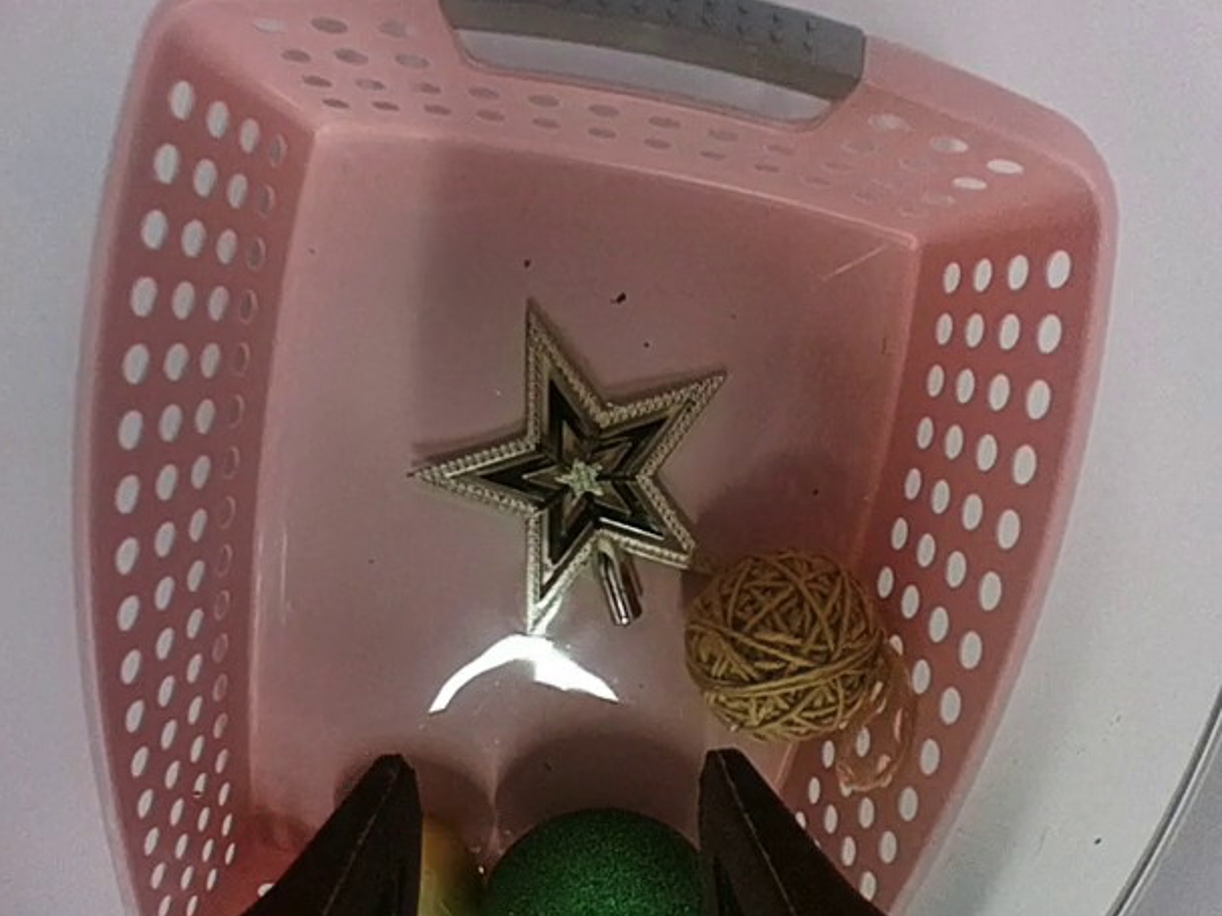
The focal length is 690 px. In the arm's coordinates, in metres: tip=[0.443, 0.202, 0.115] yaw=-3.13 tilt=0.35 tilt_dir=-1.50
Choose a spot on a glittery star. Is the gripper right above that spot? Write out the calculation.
Glittery star: at (578, 476)
Going straight down, the gripper lands at: (568, 571)
Offset right in the picture ≈ 0.003 m
Offset up in the picture ≈ 0.029 m
Picture right, in the arm's axes = (cos(yaw), sin(yaw)) = (cos(-3.13), sin(-3.13)) = (-1.000, -0.012)
Picture up, in the arm's axes = (-sin(yaw), cos(yaw)) = (0.012, -1.000)
Move = offset right · picture right + offset up · picture up = 0.003 · (-1.000, -0.012) + 0.029 · (0.012, -1.000) = (-0.003, -0.029) m
New position = tip + move = (0.443, 0.202) + (-0.003, -0.029) = (0.440, 0.173) m
Length of the move = √((-0.003)² + (-0.029)²) = 0.029 m
Lined up (within 0.02 m)? 0.029 ≥ 0.02, so no
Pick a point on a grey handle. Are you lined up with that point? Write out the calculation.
Grey handle: at (649, 23)
Going straight down, the gripper lands at: (568, 571)
Offset right in the picture ≈ 0.017 m
Offset up in the picture ≈ 0.123 m
Picture right, in the arm's axes = (cos(yaw), sin(yaw)) = (cos(-3.13), sin(-3.13)) = (-1.000, -0.012)
Picture up, in the arm's axes = (-sin(yaw), cos(yaw)) = (0.012, -1.000)
Move = offset right · picture right + offset up · picture up = 0.017 · (-1.000, -0.012) + 0.123 · (0.012, -1.000) = (-0.016, -0.123) m
New position = tip + move = (0.443, 0.202) + (-0.016, -0.123) = (0.427, 0.079) m
Length of the move = √((-0.016)² + (-0.123)²) = 0.124 m
Lined up (within 0.02 m)? 0.124 ≥ 0.02, so no
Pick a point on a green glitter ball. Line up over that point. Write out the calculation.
Green glitter ball: at (588, 868)
Going straight down, the gripper lands at: (568, 571)
Offset right in the picture ≈ 0.005 m
Offset up in the picture ≈ -0.078 m
Picture right, in the arm's axes = (cos(yaw), sin(yaw)) = (cos(-3.13), sin(-3.13)) = (-1.000, -0.012)
Picture up, in the arm's axes = (-sin(yaw), cos(yaw)) = (0.012, -1.000)
Move = offset right · picture right + offset up · picture up = 0.005 · (-1.000, -0.012) + (-0.078) · (0.012, -1.000) = (-0.006, 0.078) m
New position = tip + move = (0.443, 0.202) + (-0.006, 0.078) = (0.437, 0.280) m
Length of the move = √((-0.006)² + 0.078²) = 0.078 m
Lined up before the move (within 0.02 m)? 0.078 ≥ 0.02, so no
